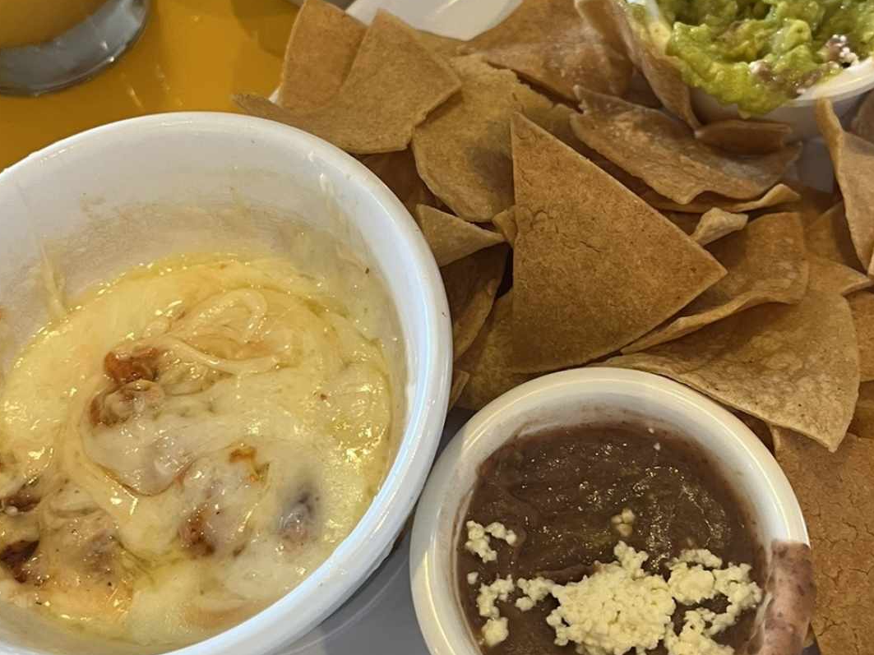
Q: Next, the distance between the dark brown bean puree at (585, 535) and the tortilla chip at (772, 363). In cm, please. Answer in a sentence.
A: Measured in 3D, the distance from the dark brown bean puree at (585, 535) to the tortilla chip at (772, 363) is 6.1 centimetres.
